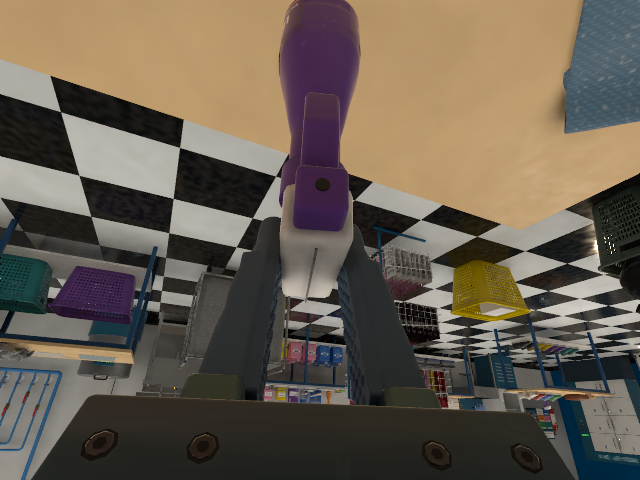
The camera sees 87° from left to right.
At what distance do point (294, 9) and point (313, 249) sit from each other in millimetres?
169

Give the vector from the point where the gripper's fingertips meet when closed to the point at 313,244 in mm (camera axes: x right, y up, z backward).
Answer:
(3, -4, 61)

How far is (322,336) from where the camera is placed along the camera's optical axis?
220.40 inches

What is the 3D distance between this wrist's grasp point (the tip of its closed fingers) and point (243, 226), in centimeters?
225.2

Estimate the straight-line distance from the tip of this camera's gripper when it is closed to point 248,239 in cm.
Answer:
242.1

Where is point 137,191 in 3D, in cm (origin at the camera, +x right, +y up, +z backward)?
(-109.7, 29.1, -201.3)

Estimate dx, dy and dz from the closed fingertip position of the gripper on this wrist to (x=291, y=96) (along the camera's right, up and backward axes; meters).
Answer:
(-0.011, 0.076, -0.015)

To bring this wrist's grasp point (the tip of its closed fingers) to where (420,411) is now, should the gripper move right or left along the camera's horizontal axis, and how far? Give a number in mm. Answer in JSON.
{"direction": "right", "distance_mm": 23}

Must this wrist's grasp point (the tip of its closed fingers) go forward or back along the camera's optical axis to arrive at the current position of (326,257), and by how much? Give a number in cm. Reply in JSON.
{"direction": "back", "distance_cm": 5.2}

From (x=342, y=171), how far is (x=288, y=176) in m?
0.061

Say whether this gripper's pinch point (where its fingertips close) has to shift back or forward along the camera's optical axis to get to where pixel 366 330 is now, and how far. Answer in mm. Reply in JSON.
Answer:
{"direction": "back", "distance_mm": 73}

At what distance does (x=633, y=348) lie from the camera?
5704 mm

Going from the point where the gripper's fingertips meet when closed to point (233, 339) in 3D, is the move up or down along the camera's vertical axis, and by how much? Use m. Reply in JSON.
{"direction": "down", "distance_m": 0.028}

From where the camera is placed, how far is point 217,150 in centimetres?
167.5

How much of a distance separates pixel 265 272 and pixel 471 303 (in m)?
2.804

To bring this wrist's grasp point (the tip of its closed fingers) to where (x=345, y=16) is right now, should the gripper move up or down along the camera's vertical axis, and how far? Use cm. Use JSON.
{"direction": "up", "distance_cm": 13.1}

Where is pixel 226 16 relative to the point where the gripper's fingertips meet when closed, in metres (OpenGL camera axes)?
(-0.092, 0.230, -0.180)

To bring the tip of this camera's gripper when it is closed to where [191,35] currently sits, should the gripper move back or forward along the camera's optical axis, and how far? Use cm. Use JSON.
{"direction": "forward", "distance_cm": 19.9}

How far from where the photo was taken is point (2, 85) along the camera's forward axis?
1.371 m

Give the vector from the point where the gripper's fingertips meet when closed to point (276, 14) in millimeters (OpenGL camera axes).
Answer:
(-40, 230, -177)
